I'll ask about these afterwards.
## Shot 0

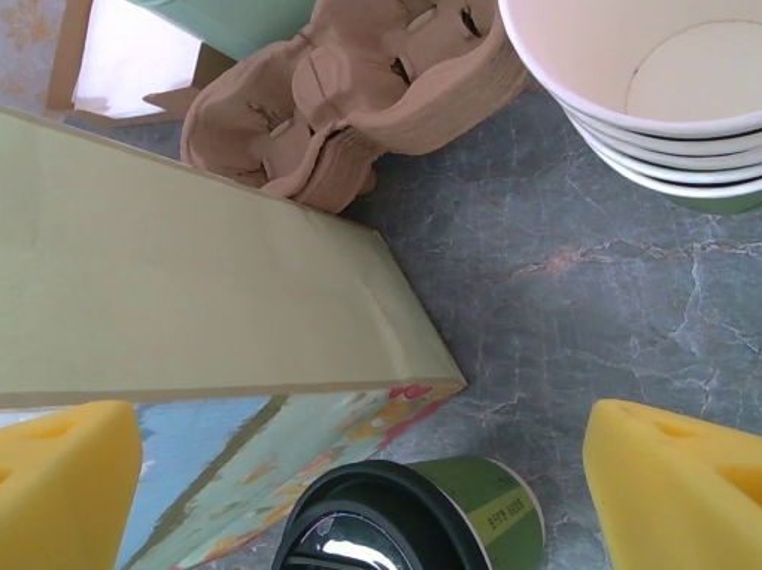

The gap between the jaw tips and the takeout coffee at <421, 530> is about 126 mm.
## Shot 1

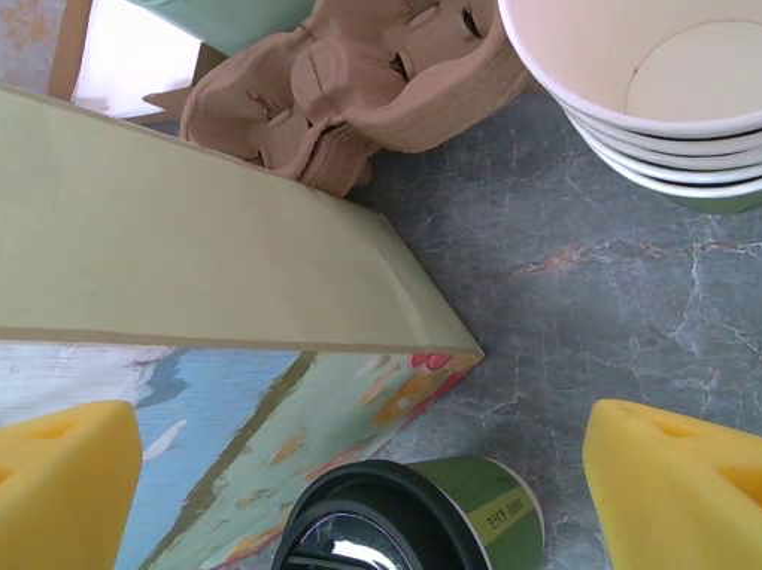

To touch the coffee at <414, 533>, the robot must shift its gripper 18 mm right, 109 mm down and 57 mm forward.
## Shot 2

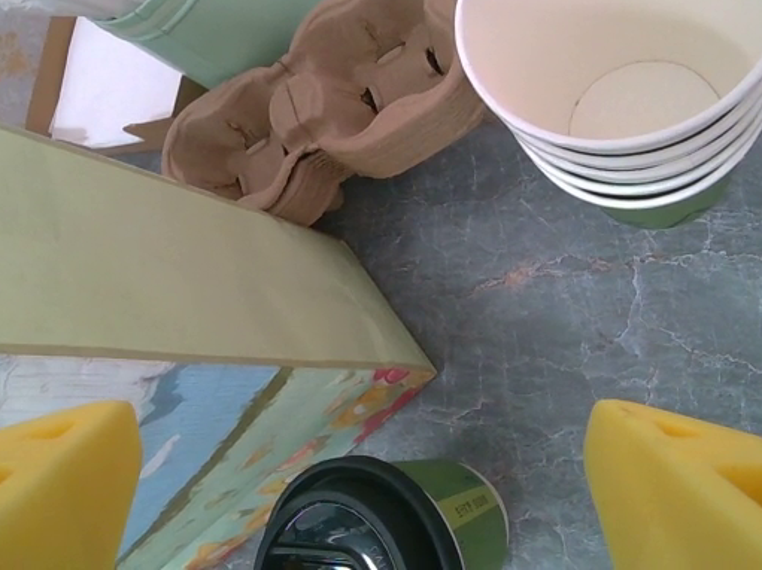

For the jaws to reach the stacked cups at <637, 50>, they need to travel 117 mm right, 25 mm up and 181 mm forward.
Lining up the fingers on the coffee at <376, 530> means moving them 6 mm right and 124 mm down.
